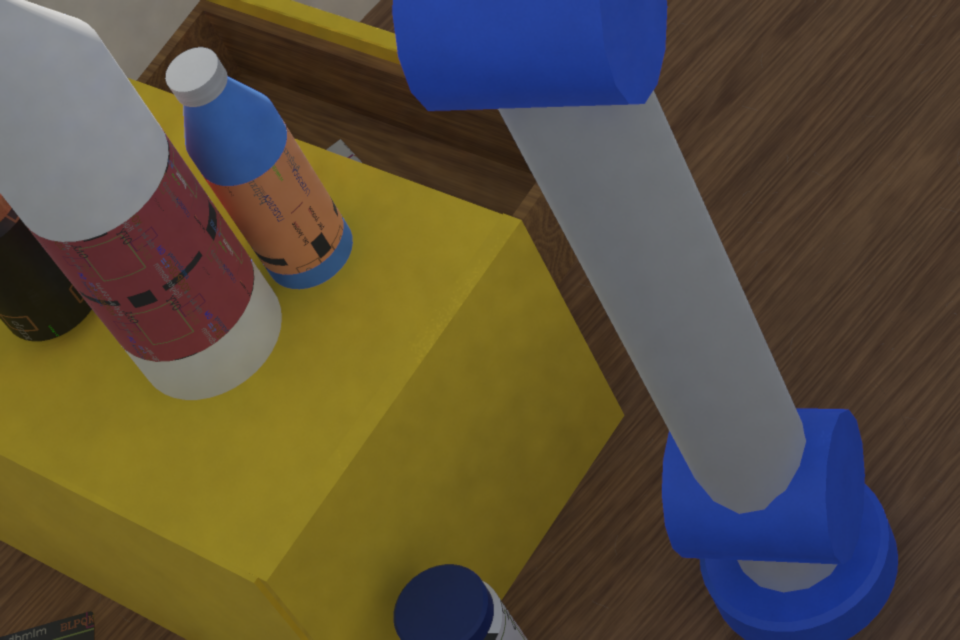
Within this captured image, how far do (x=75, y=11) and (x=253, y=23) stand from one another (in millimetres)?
413

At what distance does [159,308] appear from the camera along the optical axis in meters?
1.333

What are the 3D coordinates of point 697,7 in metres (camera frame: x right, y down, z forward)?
(0.153, -0.219, 1.736)

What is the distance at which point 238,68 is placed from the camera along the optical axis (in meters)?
1.678

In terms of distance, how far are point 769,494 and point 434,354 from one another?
7.89 inches

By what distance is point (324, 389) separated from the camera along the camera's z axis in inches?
54.19

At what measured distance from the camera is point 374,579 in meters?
1.395

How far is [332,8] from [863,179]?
0.713 meters

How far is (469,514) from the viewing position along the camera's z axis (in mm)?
1452

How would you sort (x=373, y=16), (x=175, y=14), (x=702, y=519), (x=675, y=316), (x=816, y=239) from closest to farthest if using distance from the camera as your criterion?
(x=675, y=316) → (x=702, y=519) → (x=816, y=239) → (x=373, y=16) → (x=175, y=14)

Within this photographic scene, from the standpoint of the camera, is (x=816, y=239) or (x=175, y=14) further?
(x=175, y=14)

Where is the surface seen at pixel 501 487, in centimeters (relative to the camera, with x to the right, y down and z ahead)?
(1.3, 10.0, 147.1)

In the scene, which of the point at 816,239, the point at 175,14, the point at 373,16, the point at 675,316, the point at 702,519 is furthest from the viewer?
the point at 175,14

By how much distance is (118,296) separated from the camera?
132.3cm

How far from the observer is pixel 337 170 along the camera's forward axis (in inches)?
57.79

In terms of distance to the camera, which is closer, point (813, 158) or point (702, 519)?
point (702, 519)

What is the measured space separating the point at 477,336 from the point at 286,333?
0.109 meters

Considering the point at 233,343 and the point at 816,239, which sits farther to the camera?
the point at 816,239

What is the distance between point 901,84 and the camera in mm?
1637

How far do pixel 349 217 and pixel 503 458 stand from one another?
0.554 feet

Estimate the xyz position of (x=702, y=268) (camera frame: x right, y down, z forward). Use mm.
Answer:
(106, -24, 1175)

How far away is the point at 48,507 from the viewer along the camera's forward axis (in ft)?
4.842

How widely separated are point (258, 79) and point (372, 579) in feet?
1.397
